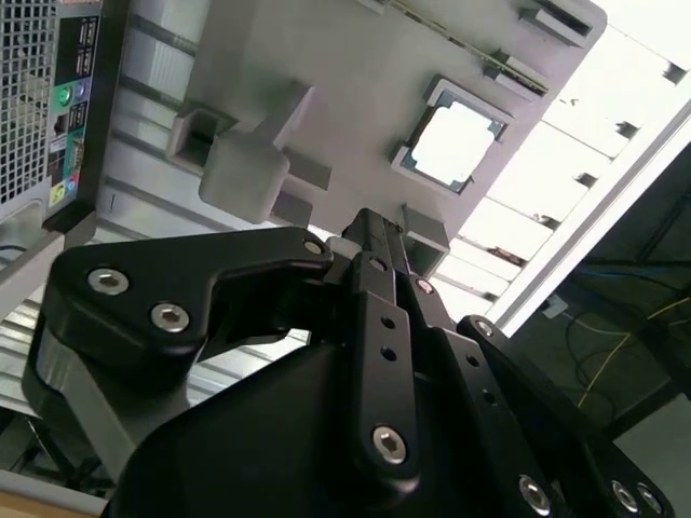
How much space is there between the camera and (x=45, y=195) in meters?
0.275

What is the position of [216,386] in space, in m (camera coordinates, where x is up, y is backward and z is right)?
(-0.136, -0.444, -0.133)

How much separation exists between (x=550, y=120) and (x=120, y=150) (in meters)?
0.306

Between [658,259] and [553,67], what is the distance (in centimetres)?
125.5

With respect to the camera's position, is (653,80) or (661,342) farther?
(661,342)

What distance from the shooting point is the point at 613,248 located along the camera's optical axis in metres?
1.219

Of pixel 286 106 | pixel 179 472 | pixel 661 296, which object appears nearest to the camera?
pixel 179 472

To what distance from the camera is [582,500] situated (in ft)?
0.260

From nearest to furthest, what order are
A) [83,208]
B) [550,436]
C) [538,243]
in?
[550,436] → [83,208] → [538,243]

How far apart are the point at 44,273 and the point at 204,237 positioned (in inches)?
9.95

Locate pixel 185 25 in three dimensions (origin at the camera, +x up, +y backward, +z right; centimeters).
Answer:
(14.6, -26.7, -10.0)

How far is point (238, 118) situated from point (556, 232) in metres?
0.254

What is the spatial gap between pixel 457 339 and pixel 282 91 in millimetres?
232

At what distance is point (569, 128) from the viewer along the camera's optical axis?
29.0 cm

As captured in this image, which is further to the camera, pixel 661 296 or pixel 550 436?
pixel 661 296

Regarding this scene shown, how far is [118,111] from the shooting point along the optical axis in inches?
11.71

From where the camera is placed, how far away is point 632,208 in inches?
45.62

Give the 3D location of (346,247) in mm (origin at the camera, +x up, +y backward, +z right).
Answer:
(3, -135, 1)

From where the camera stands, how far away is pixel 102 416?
2.58 inches

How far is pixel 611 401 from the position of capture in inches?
64.23

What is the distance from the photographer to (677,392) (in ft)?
5.028

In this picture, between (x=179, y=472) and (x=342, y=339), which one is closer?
(x=179, y=472)

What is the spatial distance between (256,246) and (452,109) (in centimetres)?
20.9
